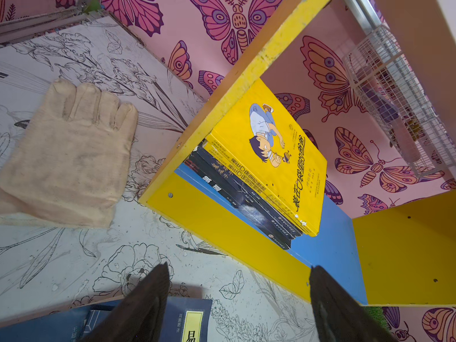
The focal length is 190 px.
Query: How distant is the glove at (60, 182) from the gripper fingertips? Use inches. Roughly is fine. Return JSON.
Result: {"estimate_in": 12}
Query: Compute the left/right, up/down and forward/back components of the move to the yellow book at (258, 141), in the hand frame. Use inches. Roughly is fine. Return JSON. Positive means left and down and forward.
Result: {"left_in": -1, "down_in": 0, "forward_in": 7}
